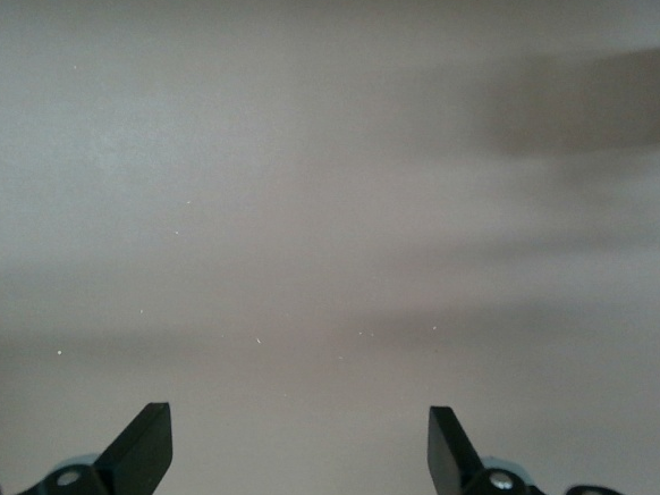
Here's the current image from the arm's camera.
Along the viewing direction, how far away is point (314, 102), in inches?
17.5 inches.
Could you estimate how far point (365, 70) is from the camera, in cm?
44.0 centimetres.
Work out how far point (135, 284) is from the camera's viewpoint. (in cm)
47.2 centimetres.
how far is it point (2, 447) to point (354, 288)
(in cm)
44.5 centimetres.
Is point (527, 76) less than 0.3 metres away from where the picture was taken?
No.
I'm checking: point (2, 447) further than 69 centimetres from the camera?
No.
